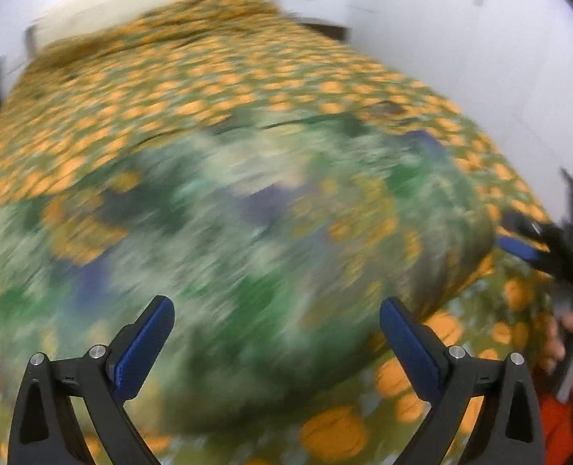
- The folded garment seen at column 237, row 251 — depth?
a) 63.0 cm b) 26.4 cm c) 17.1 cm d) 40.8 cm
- c)
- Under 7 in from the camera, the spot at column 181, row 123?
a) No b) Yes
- a)
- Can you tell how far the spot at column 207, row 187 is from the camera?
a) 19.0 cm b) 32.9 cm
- a)
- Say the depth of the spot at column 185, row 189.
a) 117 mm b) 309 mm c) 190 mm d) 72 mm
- c)
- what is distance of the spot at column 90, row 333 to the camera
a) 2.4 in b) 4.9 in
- b)
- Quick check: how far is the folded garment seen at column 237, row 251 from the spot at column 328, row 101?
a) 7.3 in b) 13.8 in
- b)
